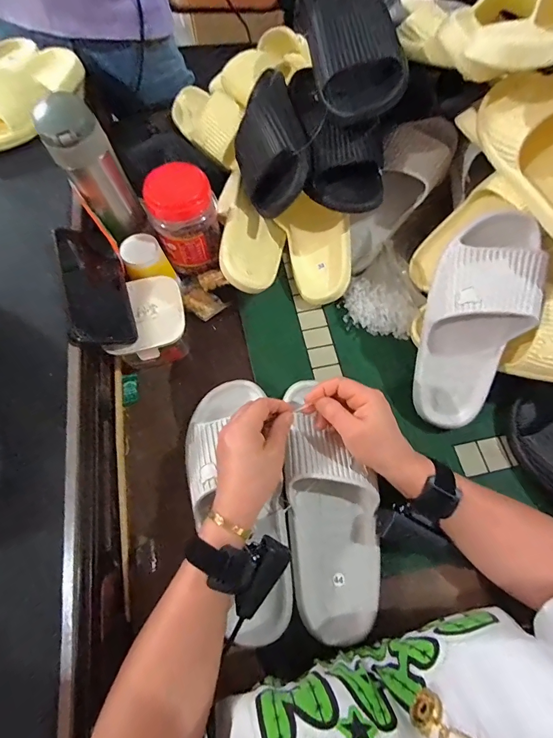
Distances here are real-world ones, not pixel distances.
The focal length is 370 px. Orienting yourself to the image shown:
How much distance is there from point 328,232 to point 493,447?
0.366 m

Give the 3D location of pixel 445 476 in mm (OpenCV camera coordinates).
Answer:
(174, 110, 379)

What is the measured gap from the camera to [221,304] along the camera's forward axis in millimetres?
550

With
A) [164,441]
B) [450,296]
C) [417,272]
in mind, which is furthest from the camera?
[417,272]

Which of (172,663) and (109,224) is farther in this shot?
(109,224)

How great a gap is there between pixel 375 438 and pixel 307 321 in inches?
8.91

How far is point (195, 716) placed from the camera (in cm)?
29.3

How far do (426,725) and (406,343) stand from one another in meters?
0.399

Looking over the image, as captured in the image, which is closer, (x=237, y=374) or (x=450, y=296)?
(x=450, y=296)

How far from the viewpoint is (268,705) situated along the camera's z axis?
0.265 m

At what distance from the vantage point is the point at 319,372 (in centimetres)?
51.6

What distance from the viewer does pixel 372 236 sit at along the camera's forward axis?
1.849 feet

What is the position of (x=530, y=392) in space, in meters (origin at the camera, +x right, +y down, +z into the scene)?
(0.328, 0.030, 0.477)

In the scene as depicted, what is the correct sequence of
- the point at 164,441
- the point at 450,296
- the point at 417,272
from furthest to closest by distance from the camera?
1. the point at 417,272
2. the point at 164,441
3. the point at 450,296

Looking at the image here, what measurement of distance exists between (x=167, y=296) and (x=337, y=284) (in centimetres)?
23.7

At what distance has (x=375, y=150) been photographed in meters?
0.477

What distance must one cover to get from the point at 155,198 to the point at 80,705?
1.743 feet

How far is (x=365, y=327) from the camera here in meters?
0.526

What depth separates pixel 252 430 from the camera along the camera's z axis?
0.368 m

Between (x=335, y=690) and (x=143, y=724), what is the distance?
5.88 inches

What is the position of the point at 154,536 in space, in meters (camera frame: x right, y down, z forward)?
(-0.147, 0.202, 0.445)

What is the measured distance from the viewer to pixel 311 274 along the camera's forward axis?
0.542 m

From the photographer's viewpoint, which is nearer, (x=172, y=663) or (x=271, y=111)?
(x=172, y=663)
